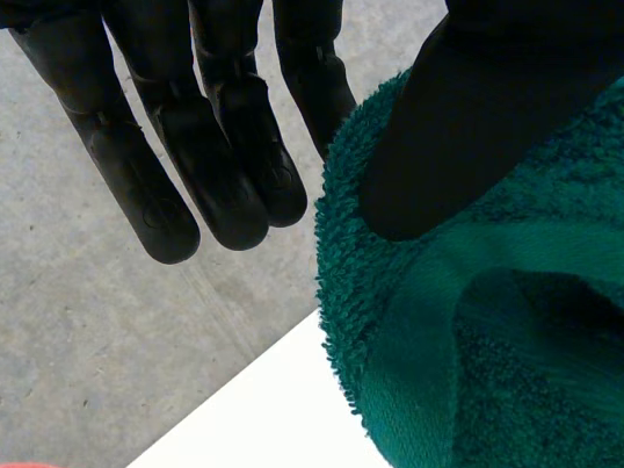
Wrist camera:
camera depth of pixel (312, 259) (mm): 717
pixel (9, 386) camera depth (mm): 515
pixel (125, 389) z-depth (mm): 574
